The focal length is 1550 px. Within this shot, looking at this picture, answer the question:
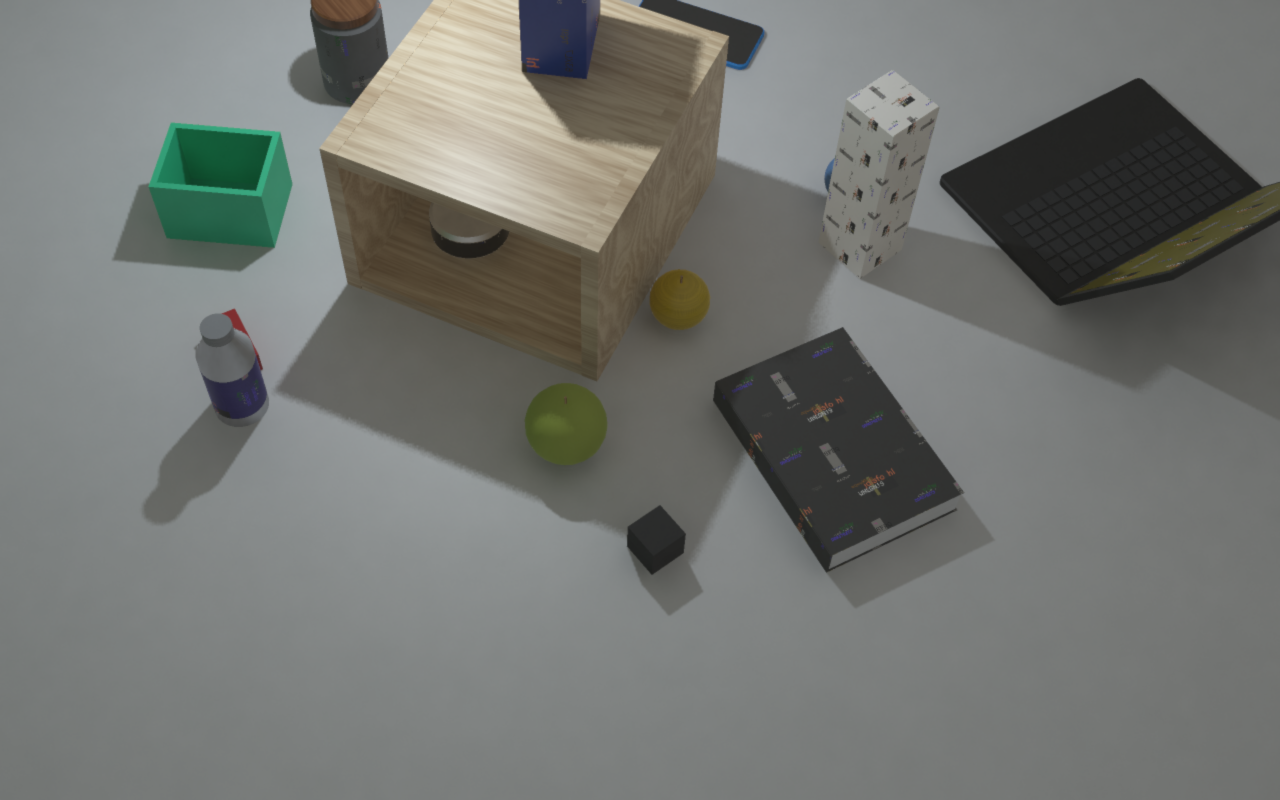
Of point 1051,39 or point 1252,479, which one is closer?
point 1252,479

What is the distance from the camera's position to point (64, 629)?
1431mm

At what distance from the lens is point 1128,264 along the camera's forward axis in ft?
5.445

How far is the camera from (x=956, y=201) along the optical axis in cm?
174.5

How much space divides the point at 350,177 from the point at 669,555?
1.594 feet

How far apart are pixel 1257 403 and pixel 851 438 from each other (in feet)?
1.442

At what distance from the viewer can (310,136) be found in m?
1.776

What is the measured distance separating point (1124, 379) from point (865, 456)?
0.312 meters

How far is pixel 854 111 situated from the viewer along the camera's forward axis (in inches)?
60.07

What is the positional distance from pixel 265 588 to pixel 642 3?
2.859 feet

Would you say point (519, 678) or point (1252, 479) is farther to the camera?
point (1252, 479)

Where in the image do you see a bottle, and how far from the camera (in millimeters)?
[231, 372], 1481 millimeters

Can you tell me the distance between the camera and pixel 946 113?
1824mm

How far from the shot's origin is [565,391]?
1.504 metres

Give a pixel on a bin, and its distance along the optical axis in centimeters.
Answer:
(221, 168), 171.3 centimeters

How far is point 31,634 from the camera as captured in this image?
1427mm

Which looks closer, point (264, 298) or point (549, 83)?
point (549, 83)

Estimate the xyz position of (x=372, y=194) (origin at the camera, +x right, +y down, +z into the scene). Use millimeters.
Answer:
(-274, -211, 1593)

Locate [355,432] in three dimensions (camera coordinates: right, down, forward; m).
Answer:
(-0.285, 0.033, 1.558)
